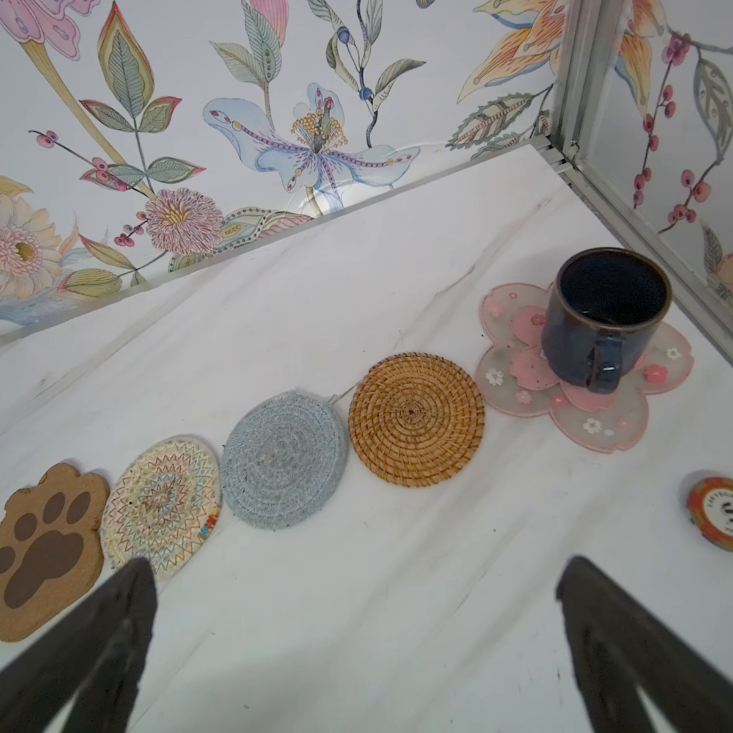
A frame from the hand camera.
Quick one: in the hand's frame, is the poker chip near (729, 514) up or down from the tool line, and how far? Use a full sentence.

The up/down move of the end effector in its own frame that lines it up with the poker chip near (729, 514) is 10.5 centimeters down.

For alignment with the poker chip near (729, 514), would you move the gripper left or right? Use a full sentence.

With the gripper as reference, the poker chip near (729, 514) sits to the right.

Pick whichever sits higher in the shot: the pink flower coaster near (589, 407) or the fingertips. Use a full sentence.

In the shot, the pink flower coaster near (589, 407) appears higher than the fingertips.

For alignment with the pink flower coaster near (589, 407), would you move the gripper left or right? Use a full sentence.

With the gripper as reference, the pink flower coaster near (589, 407) sits to the right.

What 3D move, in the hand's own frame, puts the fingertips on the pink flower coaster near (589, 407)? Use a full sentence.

Using the gripper's own axes, the move from the fingertips to the pink flower coaster near (589, 407) is 17.6 centimeters to the right, 8.5 centimeters down and 18.6 centimeters forward.

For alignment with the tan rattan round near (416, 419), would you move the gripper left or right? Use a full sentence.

With the gripper as reference, the tan rattan round near (416, 419) sits to the right.

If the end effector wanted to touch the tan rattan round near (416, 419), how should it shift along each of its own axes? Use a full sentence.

In the gripper frame, the offset from the fingertips to the tan rattan round near (416, 419) is 5.3 centimeters to the right, 10.6 centimeters down and 20.3 centimeters forward.

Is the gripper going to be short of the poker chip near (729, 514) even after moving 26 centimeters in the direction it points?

No.

